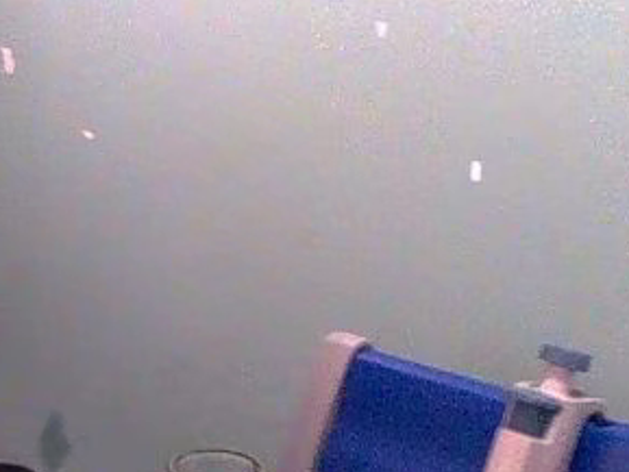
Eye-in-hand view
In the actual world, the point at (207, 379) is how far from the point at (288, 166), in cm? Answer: 19.0
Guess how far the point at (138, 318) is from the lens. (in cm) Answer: 76.3
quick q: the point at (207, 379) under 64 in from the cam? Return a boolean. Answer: true
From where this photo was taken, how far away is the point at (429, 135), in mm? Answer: 541
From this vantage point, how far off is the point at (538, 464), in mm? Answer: 329
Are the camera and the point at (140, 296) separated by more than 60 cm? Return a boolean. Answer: true
